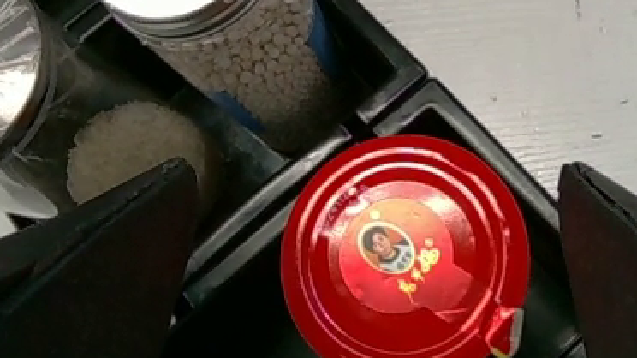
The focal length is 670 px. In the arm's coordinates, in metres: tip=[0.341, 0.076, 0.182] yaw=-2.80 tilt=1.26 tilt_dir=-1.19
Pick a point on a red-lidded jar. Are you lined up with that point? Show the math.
Red-lidded jar: at (404, 261)
Going straight down, the gripper lands at: (396, 207)
Offset right in the image ≈ 0.002 m
Offset up in the image ≈ -0.015 m
Image right, in the arm's axes = (cos(yaw), sin(yaw)) = (cos(-2.80), sin(-2.80)) = (-0.942, -0.335)
Image up, in the arm's axes = (-sin(yaw), cos(yaw)) = (0.335, -0.942)
Move = offset right · image right + offset up · image up = 0.002 · (-0.942, -0.335) + (-0.015) · (0.335, -0.942) = (-0.007, 0.013) m
Target = tip + move = (0.341, 0.076) + (-0.007, 0.013) = (0.334, 0.089) m
Length of the move = √((-0.007)² + 0.013²) = 0.015 m
Lined up (within 0.02 m)? 0.015 < 0.02, so yes
